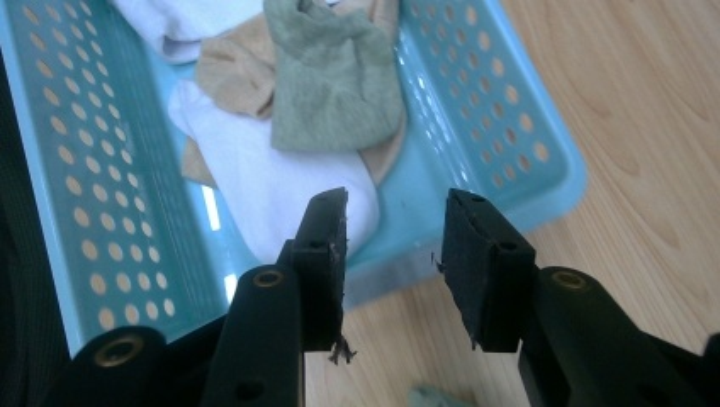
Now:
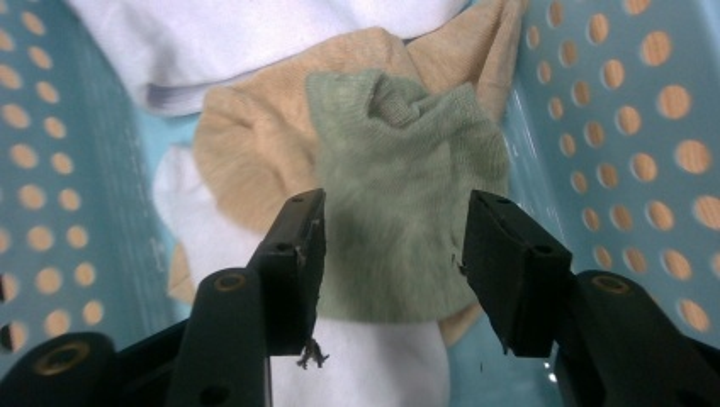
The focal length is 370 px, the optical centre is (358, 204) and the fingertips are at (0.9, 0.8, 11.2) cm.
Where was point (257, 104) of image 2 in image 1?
[236, 45]
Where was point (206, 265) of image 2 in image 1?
[208, 139]
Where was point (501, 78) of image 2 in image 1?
[388, 14]
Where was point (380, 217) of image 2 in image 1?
[315, 82]
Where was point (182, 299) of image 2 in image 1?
[192, 177]
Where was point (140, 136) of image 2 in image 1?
[156, 79]
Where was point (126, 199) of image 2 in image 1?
[148, 120]
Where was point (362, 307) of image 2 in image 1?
[309, 138]
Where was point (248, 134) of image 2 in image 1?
[232, 65]
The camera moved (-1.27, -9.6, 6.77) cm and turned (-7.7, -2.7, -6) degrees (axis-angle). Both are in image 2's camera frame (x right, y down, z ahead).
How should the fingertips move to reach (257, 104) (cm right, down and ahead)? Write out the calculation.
In image 1: (236, 45)
Lens distortion: small
Corrected for the turn = (236, 45) rotated by (7.7, 2.7, 6) degrees = (268, -27)
Disparity in y = -27 − 104 = -131 px
Pixels from centre = -27 − 204 = -231 px
Depth = (focal length × move down − pixels from centre × move ahead) ÷ disparity = (370 × (-9.6) − (-231) × 6.77) ÷ (-131) = (-3552 − (-1563.87)) ÷ (-131) = -1988.13 ÷ (-131) = 15.2 cm
Right of the camera = (x − centre x) × depth ÷ focal length = (257 − 358) × 15.2 ÷ 370 = -4.1 cm
Down from the camera = (y − centre y) × depth ÷ focal length = (104 − 204) × 15.2 ÷ 370 = -4.1 cm
From the fingertips = (right, down, depth) − fingertips = (-4.1, -4.1, 15.2) − (0.9, 0.8, 11.2) = (-5.0, -4.9, 4.0) cm
Between the fingers? no
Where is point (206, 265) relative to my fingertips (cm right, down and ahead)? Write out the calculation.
In image 1: (208, 139)
Lens distortion: small
Corrected for the turn = (208, 139) rotated by (7.7, 2.7, 6) degrees = (233, 73)
Disparity in y = 73 − 265 = -192 px
Pixels from centre = 73 − 204 = -131 px
Depth = (focal length × move down − pixels from centre × move ahead) ÷ disparity = (370 × (-9.6) − (-131) × 6.77) ÷ (-192) = (-3552 − (-886.87)) ÷ (-192) = -2665.13 ÷ (-192) = 13.9 cm
Right of the camera = (x − centre x) × depth ÷ focal length = (206 − 358) × 13.9 ÷ 370 = -5.7 cm
Down from the camera = (y − centre y) × depth ÷ focal length = (265 − 204) × 13.9 ÷ 370 = 2.3 cm
From the fingertips = (right, down, depth) − fingertips = (-5.7, 2.3, 13.9) − (0.9, 0.8, 11.2) = (-6.6, 1.5, 2.7) cm
Between the fingers? no
